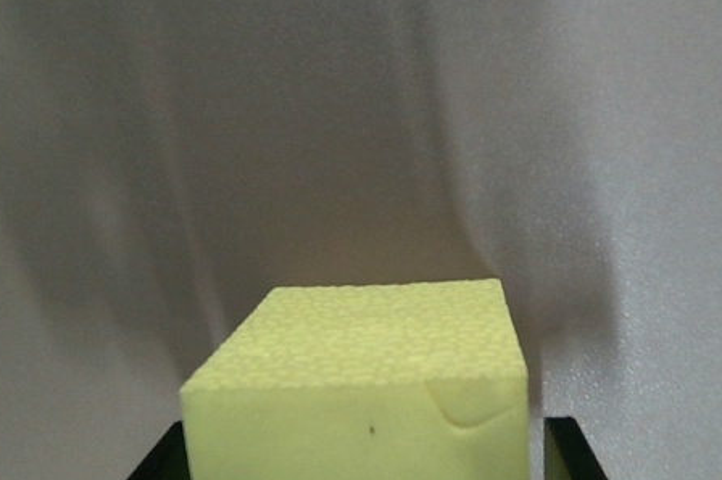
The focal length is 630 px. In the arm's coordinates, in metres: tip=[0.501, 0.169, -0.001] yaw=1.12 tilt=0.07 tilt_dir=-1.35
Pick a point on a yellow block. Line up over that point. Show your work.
Yellow block: at (356, 458)
Going straight down, the gripper lands at: (379, 420)
Gap right in the picture ≈ 0.003 m
Gap up in the picture ≈ 0.026 m, ignoring height (the point only appears below the landing spot because of the viewpoint)
Picture right, in the arm's axes = (cos(yaw), sin(yaw)) = (cos(1.12), sin(1.12)) = (0.436, 0.900)
Picture up, in the arm's axes = (-sin(yaw), cos(yaw)) = (-0.900, 0.436)
Move = gap right × picture right + gap up × picture up = 0.003 × (0.436, 0.900) + 0.026 × (-0.900, 0.436) = (-0.022, 0.014) m
Goal = tip + move = (0.501, 0.169) + (-0.022, 0.014) = (0.479, 0.183) m
Length of the move = √((-0.022)² + 0.014²) = 0.026 m
Already lined up (within 0.02 m)? 0.026 ≥ 0.02, so no
